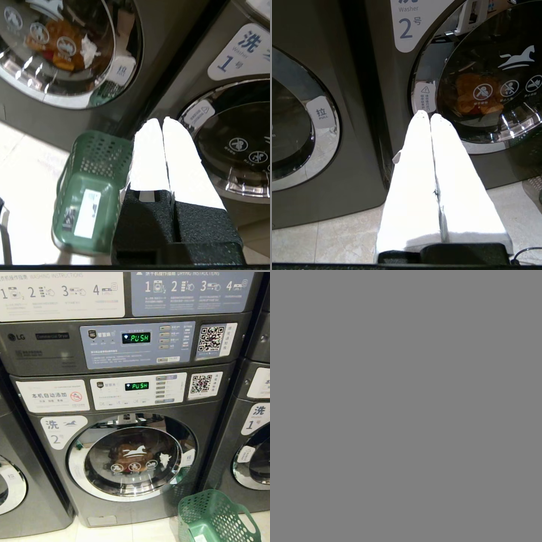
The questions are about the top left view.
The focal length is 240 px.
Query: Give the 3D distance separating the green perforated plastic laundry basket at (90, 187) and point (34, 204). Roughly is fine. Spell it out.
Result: twenty-three centimetres
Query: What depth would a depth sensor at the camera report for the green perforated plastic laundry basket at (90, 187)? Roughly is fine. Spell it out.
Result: one hundred eight centimetres
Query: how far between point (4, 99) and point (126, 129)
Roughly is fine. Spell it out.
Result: forty-seven centimetres
